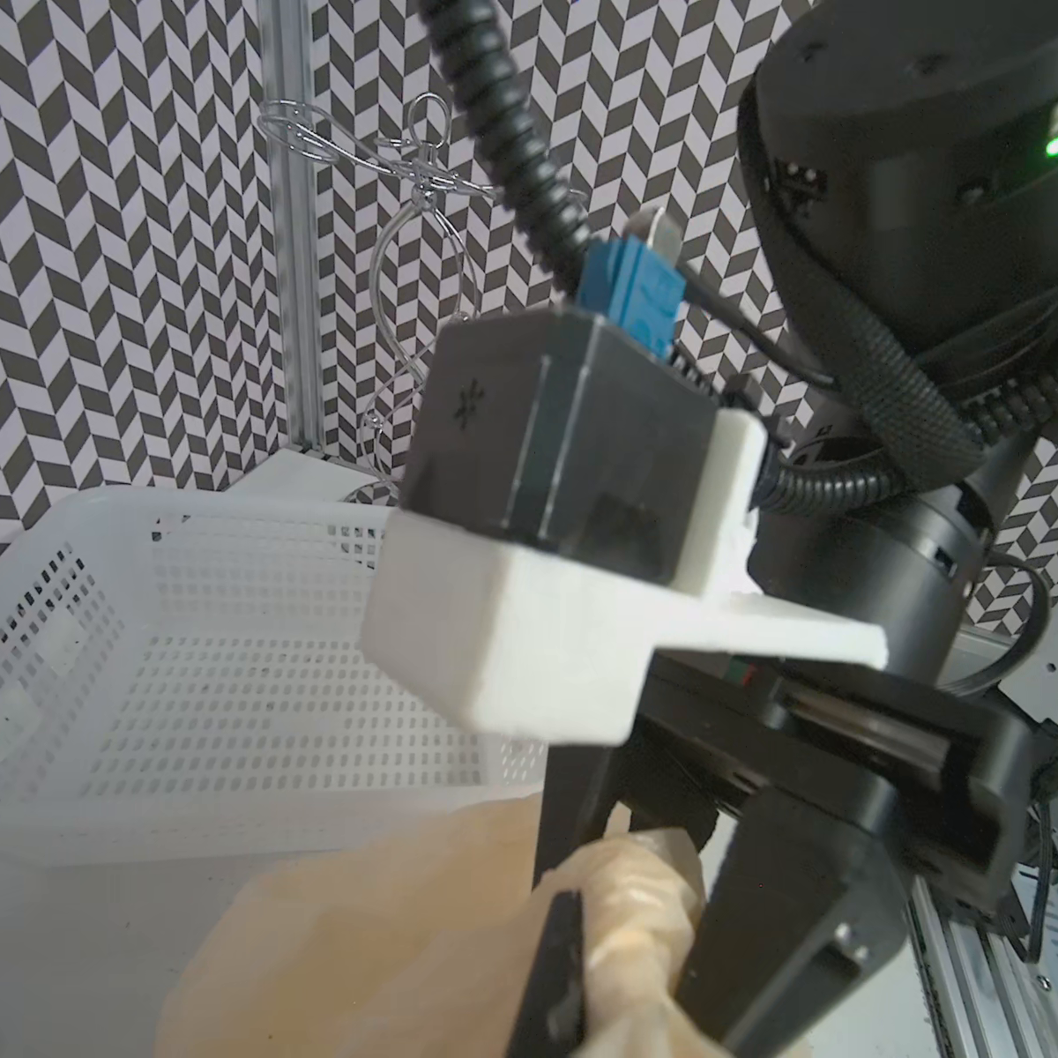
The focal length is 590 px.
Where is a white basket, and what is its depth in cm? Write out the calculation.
Pixel: (142, 703)
Edge pixels: (173, 490), (192, 855)
Span in the image = √((192 - 173)² + (855 - 490)²) = 365 px
True span ≈ 25.1 cm
Depth = focal length · true span / span in the image = 590 · 25.1 / 365 = 40.6 cm
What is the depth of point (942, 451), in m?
0.12
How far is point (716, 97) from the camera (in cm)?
53.0
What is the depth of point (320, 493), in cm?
68.3
